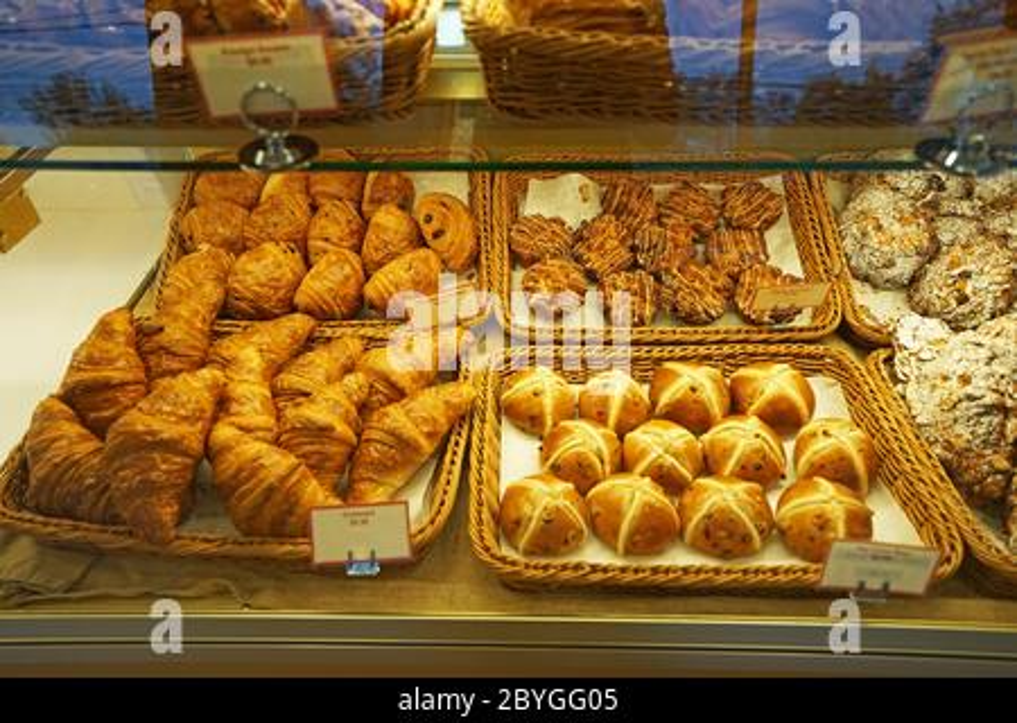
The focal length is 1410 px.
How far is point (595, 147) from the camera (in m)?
1.06
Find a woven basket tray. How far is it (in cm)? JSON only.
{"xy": [719, 575], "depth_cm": 115.1}
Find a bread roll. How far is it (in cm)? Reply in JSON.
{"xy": [633, 516], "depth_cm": 116.4}
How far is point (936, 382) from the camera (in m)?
1.26
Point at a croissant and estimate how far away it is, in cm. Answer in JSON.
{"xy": [161, 453], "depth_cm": 115.7}
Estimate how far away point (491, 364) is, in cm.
132.3
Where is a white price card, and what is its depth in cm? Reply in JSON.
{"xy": [263, 66], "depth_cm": 96.2}
